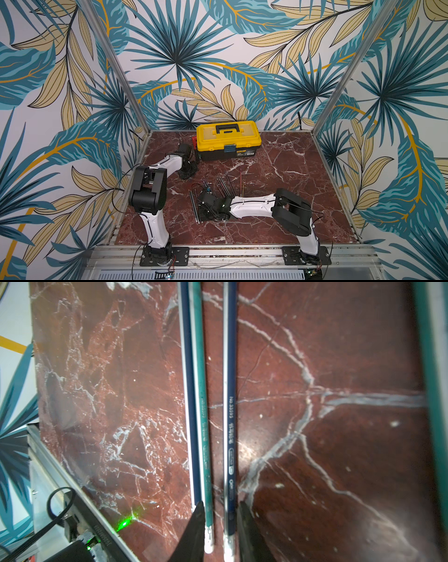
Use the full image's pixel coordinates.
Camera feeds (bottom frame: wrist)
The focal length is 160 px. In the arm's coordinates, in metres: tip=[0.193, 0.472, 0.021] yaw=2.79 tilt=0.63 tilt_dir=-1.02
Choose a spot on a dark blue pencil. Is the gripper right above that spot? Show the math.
Dark blue pencil: pixel (230, 408)
Going straight down, the gripper lands at: (224, 505)
Offset right in the image ~ 0.003 m
Offset up in the image ~ 0.058 m
Image right, in the arm's axes = (cos(yaw), sin(yaw)) = (cos(2.79), sin(2.79)) = (-0.939, 0.344)
Image up, in the arm's axes = (-sin(yaw), cos(yaw)) = (-0.344, -0.939)
Move = offset right * image right + offset up * image up = 0.003 * (-0.939, 0.344) + 0.058 * (-0.344, -0.939) = (-0.023, -0.053) m
Target = tip + move = (0.193, 0.472) + (-0.023, -0.053) = (0.170, 0.419) m
Distance to move = sqrt((-0.023)**2 + (-0.053)**2) = 0.058 m
Lined up (within 0.02 m)? 0.058 >= 0.02, so no
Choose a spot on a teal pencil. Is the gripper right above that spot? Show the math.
Teal pencil: pixel (201, 408)
Going straight down, the gripper lands at: (224, 505)
Offset right in the image ~ -0.016 m
Offset up in the image ~ 0.057 m
Image right, in the arm's axes = (cos(yaw), sin(yaw)) = (cos(2.79), sin(2.79)) = (-0.939, 0.344)
Image up, in the arm's axes = (-sin(yaw), cos(yaw)) = (-0.344, -0.939)
Move = offset right * image right + offset up * image up = -0.016 * (-0.939, 0.344) + 0.057 * (-0.344, -0.939) = (-0.005, -0.059) m
Target = tip + move = (0.193, 0.472) + (-0.005, -0.059) = (0.188, 0.413) m
Distance to move = sqrt((-0.005)**2 + (-0.059)**2) = 0.059 m
Lined up (within 0.02 m)? 0.059 >= 0.02, so no
